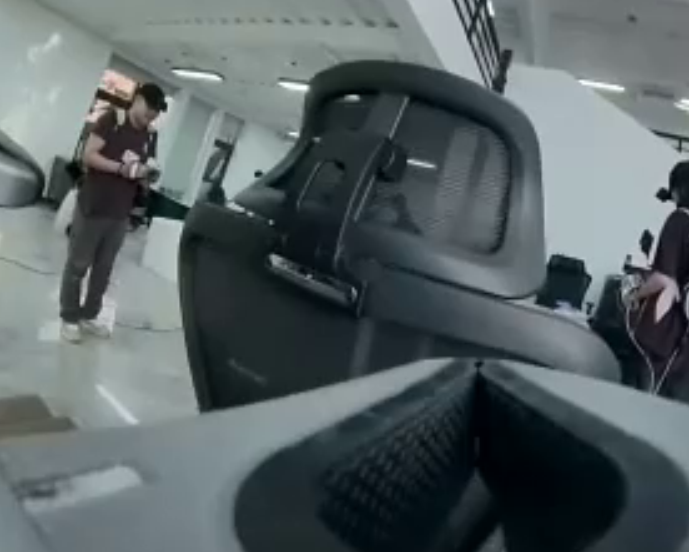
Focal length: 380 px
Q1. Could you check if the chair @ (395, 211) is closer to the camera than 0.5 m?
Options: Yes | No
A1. Yes

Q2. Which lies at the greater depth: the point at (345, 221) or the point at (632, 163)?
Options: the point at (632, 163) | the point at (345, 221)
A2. the point at (632, 163)

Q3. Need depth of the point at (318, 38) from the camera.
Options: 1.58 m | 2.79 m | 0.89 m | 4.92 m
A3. 2.79 m

